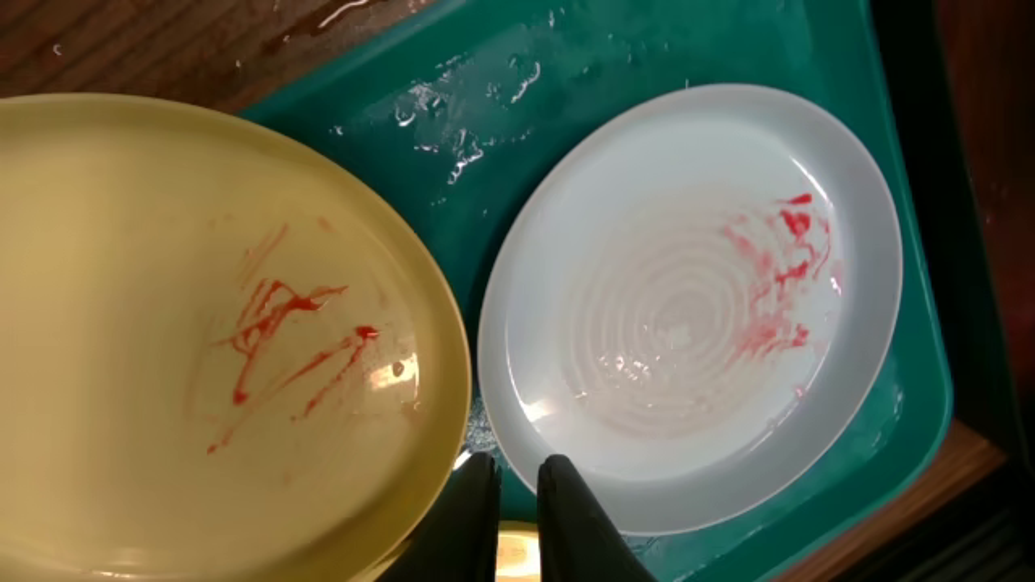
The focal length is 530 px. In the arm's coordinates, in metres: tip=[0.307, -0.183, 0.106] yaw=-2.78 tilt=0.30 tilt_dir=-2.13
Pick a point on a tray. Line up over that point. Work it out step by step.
Tray: pixel (450, 110)
Spot straight below the gripper: (455, 324)
Offset right in the image ≈ 0.004 m
Offset up in the image ≈ 0.069 m
Image right, in the arm's axes = (cos(yaw), sin(yaw)) = (cos(-2.78), sin(-2.78)) = (-0.935, -0.354)
Image up, in the arm's axes = (-sin(yaw), cos(yaw)) = (0.354, -0.935)
Move = offset right * image right + offset up * image up = 0.004 * (-0.935, -0.354) + 0.069 * (0.354, -0.935) = (0.021, -0.066) m
New position = tip + move = (0.307, -0.183) + (0.021, -0.066) = (0.328, -0.249) m
Distance to move = sqrt(0.021^2 + (-0.066)^2) = 0.069 m
Lined up already (within 0.02 m)? 0.069 >= 0.02, so no
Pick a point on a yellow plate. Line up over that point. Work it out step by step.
Yellow plate: pixel (235, 388)
Spot straight below the gripper: (455, 324)
Offset right in the image ≈ -0.074 m
Offset up in the image ≈ -0.023 m
Image right, in the arm's axes = (cos(yaw), sin(yaw)) = (cos(-2.78), sin(-2.78)) = (-0.935, -0.354)
Image up, in the arm's axes = (-sin(yaw), cos(yaw)) = (0.354, -0.935)
Move = offset right * image right + offset up * image up = -0.074 * (-0.935, -0.354) + (-0.023) * (0.354, -0.935) = (0.061, 0.048) m
New position = tip + move = (0.307, -0.183) + (0.061, 0.048) = (0.368, -0.135) m
Distance to move = sqrt(0.061^2 + 0.048^2) = 0.078 m
Lined up already (within 0.02 m)? 0.078 >= 0.02, so no
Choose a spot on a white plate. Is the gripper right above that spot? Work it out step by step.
White plate: pixel (691, 307)
Spot straight below the gripper: (455, 324)
Offset right in the image ≈ 0.103 m
Offset up in the image ≈ -0.008 m (measured in the arm's xy plane; from this camera angle, the point appears above the landing spot)
Image right, in the arm's axes = (cos(yaw), sin(yaw)) = (cos(-2.78), sin(-2.78)) = (-0.935, -0.354)
Image up, in the arm's axes = (-sin(yaw), cos(yaw)) = (0.354, -0.935)
Move = offset right * image right + offset up * image up = 0.103 * (-0.935, -0.354) + (-0.008) * (0.354, -0.935) = (-0.099, -0.029) m
New position = tip + move = (0.307, -0.183) + (-0.099, -0.029) = (0.208, -0.212) m
Distance to move = sqrt((-0.099)^2 + (-0.029)^2) = 0.103 m
Lined up (within 0.02 m)? 0.103 >= 0.02, so no
